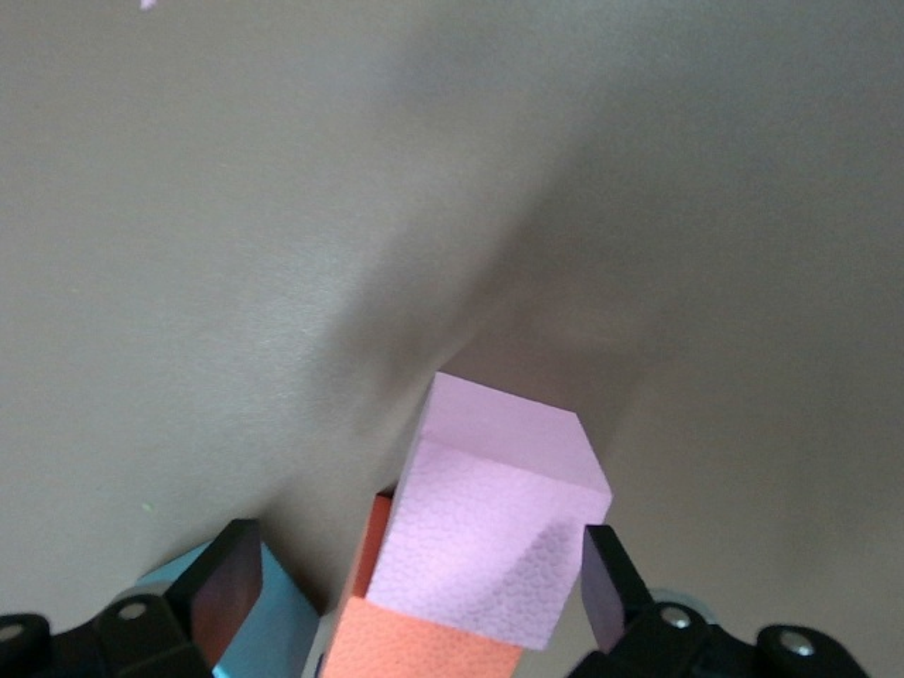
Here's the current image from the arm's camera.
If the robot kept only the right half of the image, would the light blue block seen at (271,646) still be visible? no
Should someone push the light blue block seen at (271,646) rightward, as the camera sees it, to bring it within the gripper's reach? yes
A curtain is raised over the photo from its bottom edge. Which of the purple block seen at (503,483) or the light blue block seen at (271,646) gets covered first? the light blue block
